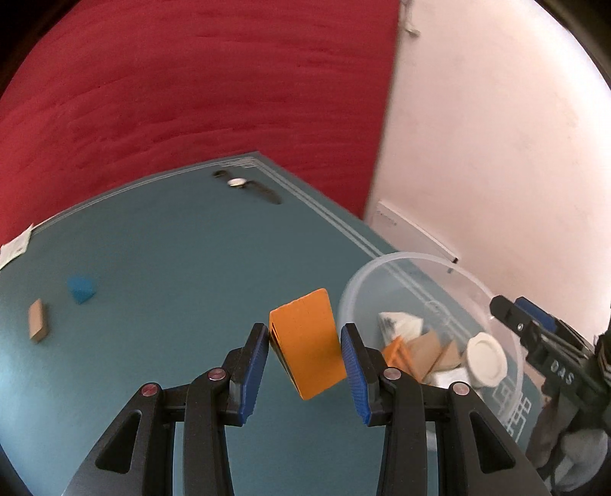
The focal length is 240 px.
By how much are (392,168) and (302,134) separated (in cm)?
40.8

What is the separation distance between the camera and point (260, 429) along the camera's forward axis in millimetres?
144

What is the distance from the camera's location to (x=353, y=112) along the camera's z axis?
632mm

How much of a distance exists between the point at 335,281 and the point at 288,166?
498 millimetres

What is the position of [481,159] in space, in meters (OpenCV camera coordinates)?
(0.526, -0.325, 0.506)

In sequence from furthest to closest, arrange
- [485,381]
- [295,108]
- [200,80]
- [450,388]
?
[295,108] → [200,80] → [485,381] → [450,388]

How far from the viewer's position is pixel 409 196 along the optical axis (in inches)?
31.46

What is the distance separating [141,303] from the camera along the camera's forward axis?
0.205 m

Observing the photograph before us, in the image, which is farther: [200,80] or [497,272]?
[497,272]

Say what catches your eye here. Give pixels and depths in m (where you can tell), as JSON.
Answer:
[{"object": "orange block", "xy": [306, 343], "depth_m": 0.108}, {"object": "clear plastic bowl", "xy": [401, 263]}, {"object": "wristwatch", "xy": [244, 185], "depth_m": 0.402}]

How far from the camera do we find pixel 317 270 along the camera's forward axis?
27.5 cm

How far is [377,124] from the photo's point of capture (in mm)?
718

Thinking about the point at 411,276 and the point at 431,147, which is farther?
the point at 431,147

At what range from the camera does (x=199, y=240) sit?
288 millimetres

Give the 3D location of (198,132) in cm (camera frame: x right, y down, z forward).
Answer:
(-25.4, -31.6, 44.3)

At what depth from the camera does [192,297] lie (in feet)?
0.733

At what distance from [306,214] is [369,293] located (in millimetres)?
179

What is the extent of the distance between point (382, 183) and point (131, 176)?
0.875 m
